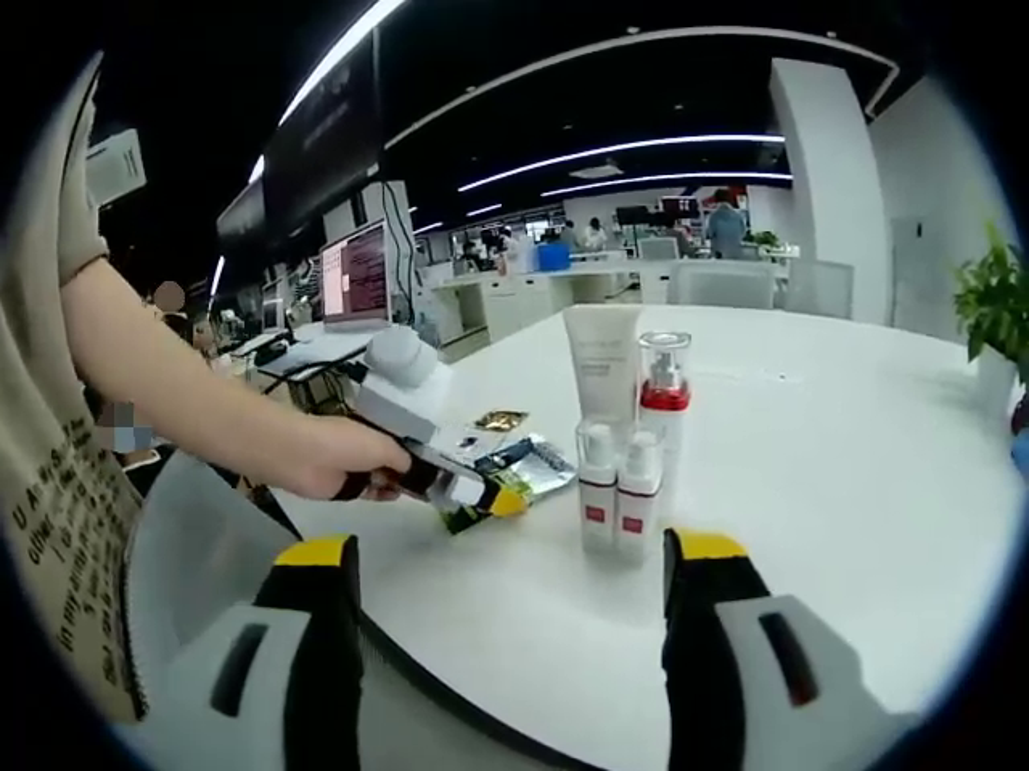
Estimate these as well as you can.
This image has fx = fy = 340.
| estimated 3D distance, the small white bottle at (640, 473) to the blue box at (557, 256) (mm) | 2901 |
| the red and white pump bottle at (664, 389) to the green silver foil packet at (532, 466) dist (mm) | 193 |
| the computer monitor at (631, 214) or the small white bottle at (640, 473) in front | small white bottle |
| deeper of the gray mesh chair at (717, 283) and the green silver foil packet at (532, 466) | gray mesh chair |
